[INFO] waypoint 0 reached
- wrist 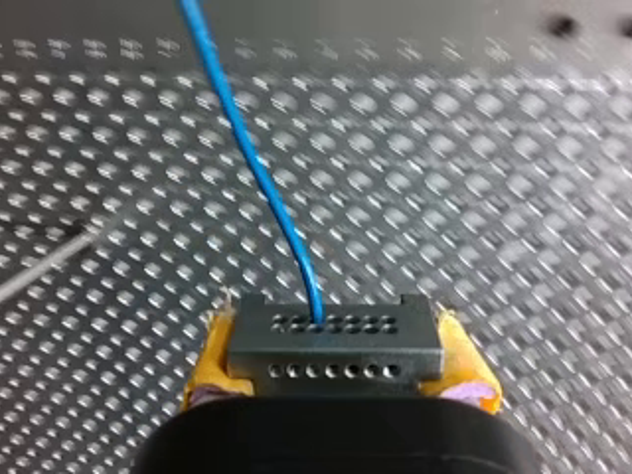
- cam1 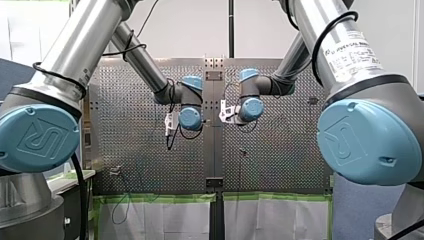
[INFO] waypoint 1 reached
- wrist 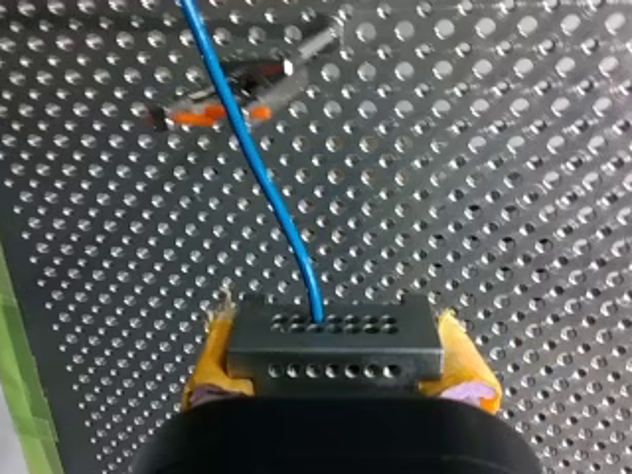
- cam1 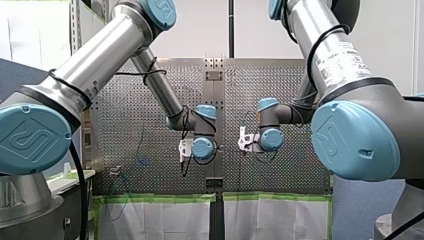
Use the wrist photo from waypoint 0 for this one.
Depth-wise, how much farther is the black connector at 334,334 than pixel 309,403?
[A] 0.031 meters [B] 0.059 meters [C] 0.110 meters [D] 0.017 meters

[A]

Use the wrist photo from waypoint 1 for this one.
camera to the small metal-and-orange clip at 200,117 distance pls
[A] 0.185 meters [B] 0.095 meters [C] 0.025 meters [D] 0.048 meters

[A]

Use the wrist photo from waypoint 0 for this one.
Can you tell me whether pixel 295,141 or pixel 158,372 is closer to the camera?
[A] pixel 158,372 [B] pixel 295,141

[B]

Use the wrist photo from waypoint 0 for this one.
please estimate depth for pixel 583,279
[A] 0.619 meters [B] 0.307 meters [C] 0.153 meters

[B]

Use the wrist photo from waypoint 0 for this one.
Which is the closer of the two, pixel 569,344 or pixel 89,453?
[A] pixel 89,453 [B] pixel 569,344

[B]

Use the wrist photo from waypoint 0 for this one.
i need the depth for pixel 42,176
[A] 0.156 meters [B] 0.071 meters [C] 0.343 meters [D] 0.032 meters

[C]

